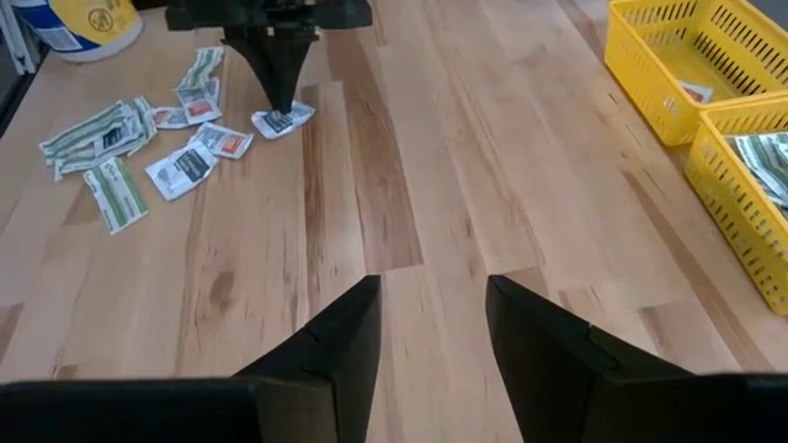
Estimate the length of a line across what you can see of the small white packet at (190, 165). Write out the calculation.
Physical size ≈ 5.6 cm
Edge pixels: (156, 186), (211, 153)
Size in pixels = √((211 − 156)² + (186 − 153)²) = 64 px
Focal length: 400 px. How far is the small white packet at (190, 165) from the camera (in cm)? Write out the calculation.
Depth = focal length × physical size / size in pixels = 400 × 5.6 / 64 = 35.0 cm
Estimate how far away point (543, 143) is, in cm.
35.3
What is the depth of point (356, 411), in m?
0.074
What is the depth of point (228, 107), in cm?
41.0
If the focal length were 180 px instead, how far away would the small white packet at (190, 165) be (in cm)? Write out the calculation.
Depth = focal length × physical size / size in pixels = 180 × 5.6 / 64 = 15.7 cm
